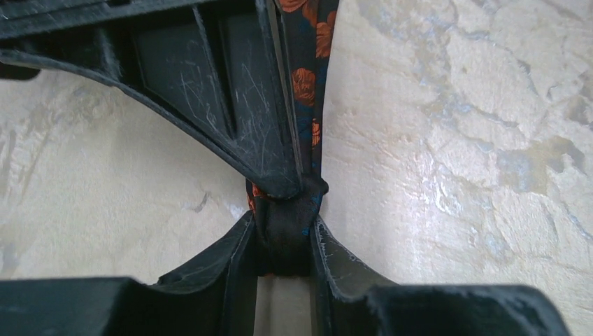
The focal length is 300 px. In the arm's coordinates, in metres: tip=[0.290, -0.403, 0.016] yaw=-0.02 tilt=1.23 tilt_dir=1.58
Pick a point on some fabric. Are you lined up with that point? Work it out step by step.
Fabric: at (299, 213)
Spot straight below the gripper: (285, 219)
Gap right in the image ≈ 0.008 m
Gap up in the image ≈ -0.001 m
Image right, in the arm's axes = (cos(yaw), sin(yaw)) = (cos(-0.02), sin(-0.02)) = (1.000, -0.020)
Image up, in the arm's axes = (-sin(yaw), cos(yaw)) = (0.020, 1.000)
Move = gap right * image right + gap up * image up = 0.008 * (1.000, -0.020) + (-0.001) * (0.020, 1.000) = (0.008, -0.001) m
Goal = tip + move = (0.290, -0.403) + (0.008, -0.001) = (0.298, -0.404) m
Length of the move = sqrt(0.008^2 + (-0.001)^2) = 0.008 m
Lined up (within 0.02 m)? 0.008 < 0.02, so yes
